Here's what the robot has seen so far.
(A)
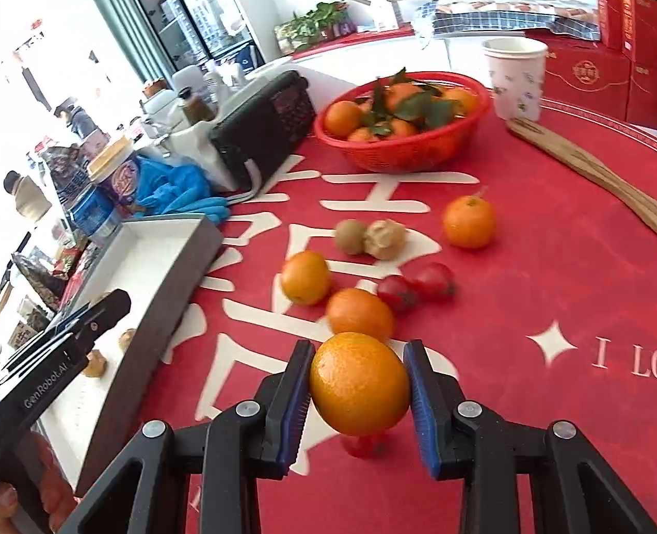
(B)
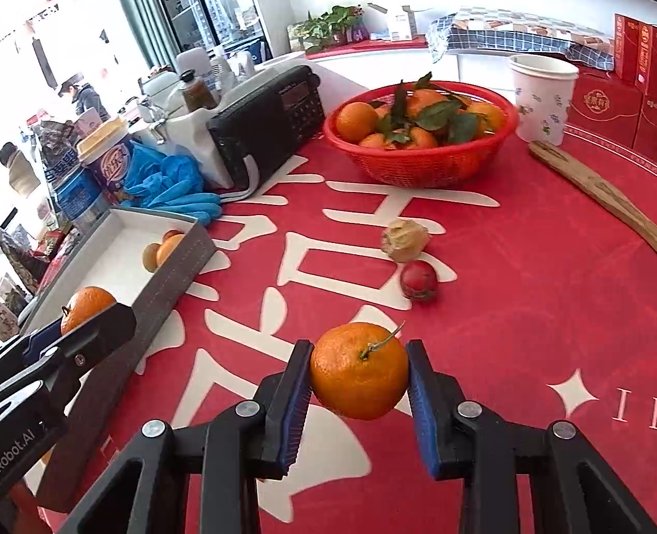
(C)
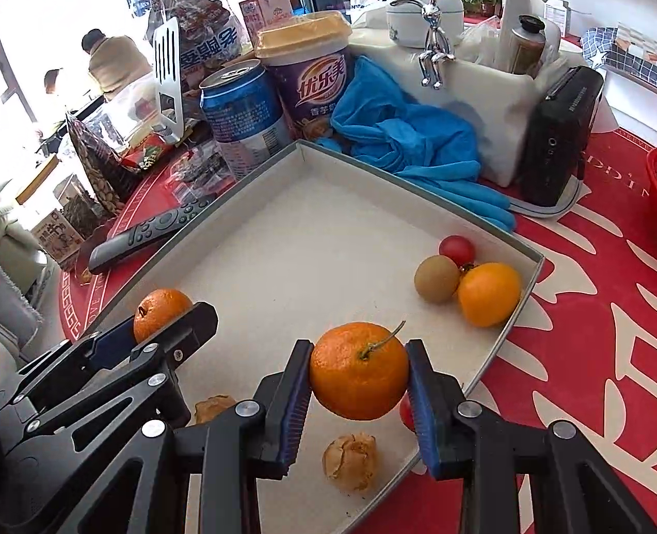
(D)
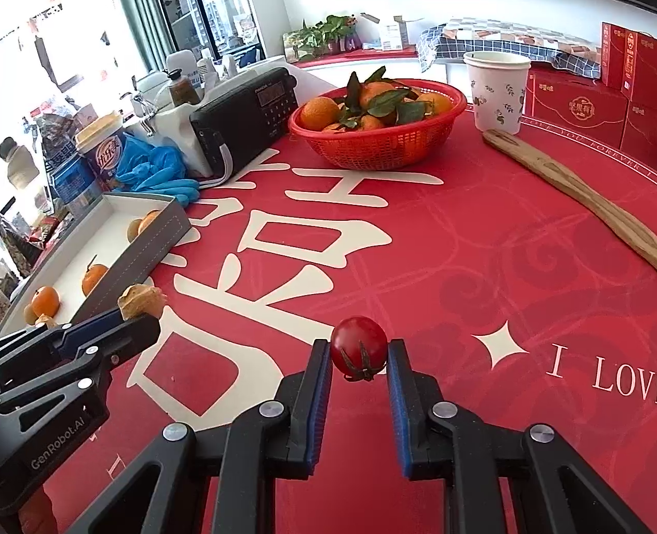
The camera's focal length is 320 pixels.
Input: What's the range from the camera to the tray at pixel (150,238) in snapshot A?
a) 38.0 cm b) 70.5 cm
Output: a)
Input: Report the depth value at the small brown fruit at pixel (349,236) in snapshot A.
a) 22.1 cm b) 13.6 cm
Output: a)
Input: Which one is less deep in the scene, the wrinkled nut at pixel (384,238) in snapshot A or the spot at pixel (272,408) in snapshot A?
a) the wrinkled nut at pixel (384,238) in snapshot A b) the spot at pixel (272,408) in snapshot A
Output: b)
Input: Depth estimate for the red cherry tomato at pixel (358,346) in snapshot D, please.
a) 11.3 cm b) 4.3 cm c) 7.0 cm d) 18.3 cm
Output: a)
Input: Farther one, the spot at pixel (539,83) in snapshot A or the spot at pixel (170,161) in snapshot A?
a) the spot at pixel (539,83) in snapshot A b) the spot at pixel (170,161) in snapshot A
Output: b)
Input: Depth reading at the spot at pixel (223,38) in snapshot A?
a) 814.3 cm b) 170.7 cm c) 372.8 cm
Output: b)
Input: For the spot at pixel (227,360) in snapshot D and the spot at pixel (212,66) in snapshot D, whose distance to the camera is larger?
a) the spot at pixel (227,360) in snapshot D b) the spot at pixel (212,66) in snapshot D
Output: b)
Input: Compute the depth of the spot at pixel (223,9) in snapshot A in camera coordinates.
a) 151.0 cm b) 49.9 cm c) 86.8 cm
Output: a)
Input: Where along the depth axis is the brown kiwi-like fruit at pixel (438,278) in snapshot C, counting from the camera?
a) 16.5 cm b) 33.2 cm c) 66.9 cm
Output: a)
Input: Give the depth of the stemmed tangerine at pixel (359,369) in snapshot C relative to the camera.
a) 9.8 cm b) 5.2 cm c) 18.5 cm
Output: a)
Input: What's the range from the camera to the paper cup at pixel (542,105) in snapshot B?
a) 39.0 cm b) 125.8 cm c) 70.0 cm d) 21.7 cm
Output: d)
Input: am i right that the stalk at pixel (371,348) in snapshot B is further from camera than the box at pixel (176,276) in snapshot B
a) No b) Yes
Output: a)
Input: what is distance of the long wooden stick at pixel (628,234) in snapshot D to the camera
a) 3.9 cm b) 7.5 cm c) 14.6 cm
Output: c)
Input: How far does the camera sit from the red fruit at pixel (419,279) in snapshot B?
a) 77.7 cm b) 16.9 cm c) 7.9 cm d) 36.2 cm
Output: b)
